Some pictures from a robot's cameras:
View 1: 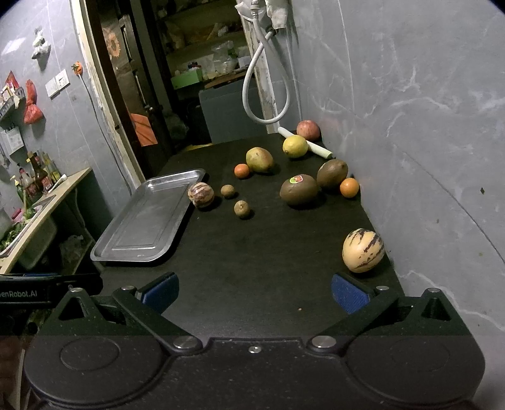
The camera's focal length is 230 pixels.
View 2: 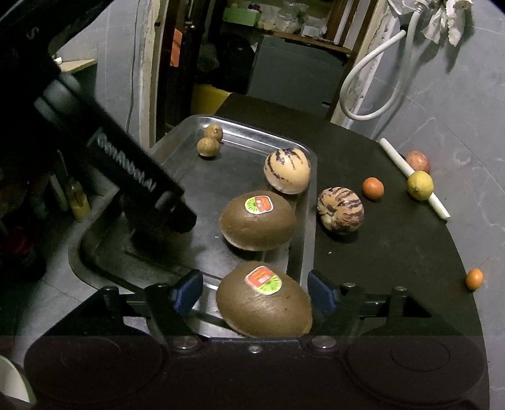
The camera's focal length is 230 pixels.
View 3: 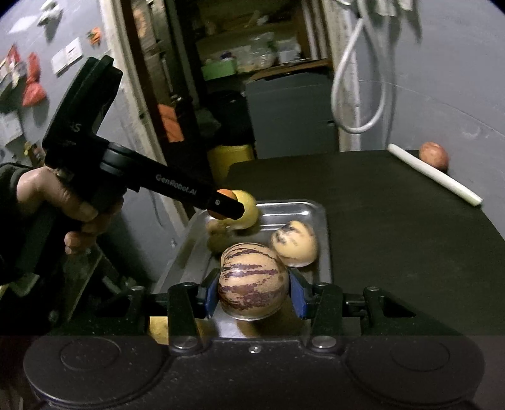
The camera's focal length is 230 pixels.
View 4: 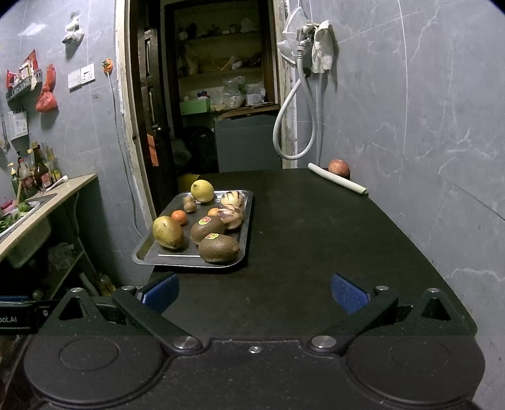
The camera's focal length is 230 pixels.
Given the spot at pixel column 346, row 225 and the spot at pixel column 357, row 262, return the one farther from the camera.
the spot at pixel column 346, row 225
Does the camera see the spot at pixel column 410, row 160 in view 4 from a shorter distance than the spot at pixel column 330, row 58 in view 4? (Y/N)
Y
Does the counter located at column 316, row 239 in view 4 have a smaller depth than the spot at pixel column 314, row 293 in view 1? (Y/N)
N
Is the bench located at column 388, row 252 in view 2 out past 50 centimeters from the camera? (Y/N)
N
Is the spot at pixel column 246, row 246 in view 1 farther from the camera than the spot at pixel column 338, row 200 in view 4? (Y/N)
N
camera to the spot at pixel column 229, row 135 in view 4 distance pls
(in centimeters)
134.0 centimeters
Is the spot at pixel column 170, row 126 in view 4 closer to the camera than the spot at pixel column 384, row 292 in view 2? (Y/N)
N
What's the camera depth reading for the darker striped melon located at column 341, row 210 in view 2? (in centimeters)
22.8 centimeters
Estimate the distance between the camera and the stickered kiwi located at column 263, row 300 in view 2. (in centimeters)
13.2 centimeters
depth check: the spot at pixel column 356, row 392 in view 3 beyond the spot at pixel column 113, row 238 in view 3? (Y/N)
N
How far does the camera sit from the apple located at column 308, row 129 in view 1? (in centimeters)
59.4 centimeters
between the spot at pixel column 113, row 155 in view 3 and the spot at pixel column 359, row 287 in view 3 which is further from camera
the spot at pixel column 359, row 287 in view 3
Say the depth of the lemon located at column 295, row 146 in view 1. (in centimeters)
52.1 centimeters
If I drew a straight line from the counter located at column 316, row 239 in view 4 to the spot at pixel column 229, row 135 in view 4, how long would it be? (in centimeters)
108.9 centimeters
